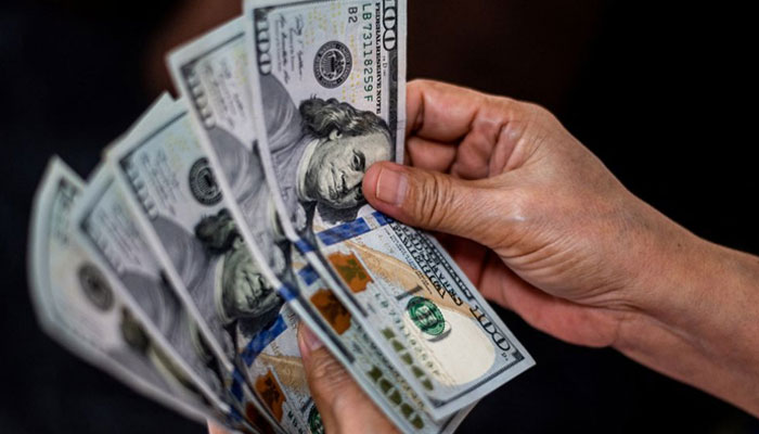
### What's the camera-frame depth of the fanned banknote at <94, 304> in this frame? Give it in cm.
about 45.1 cm

